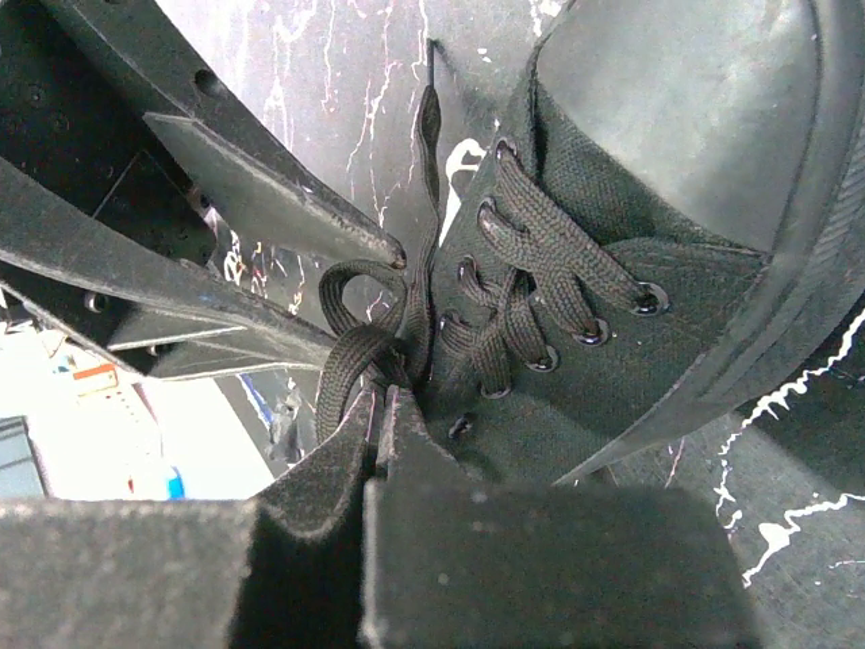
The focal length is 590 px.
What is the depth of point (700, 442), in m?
0.163
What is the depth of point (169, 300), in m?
0.155
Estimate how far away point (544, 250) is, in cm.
12.9
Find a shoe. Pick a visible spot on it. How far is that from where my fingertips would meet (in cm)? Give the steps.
Where the fingertips would meet: pixel (385, 400), depth ≈ 14.9 cm
Shoe: pixel (695, 192), depth ≈ 10.3 cm
Ahead = object depth − fingertip depth = 10.3 − 14.9 = -4.6 cm
Right of the fingertips ≈ 5.7 cm
Down from the fingertips ≈ -4.2 cm
Distance = √(ahead² + right² + down²) = √((-4.6)² + 5.7² + (-4.2)²) = 8.4 cm
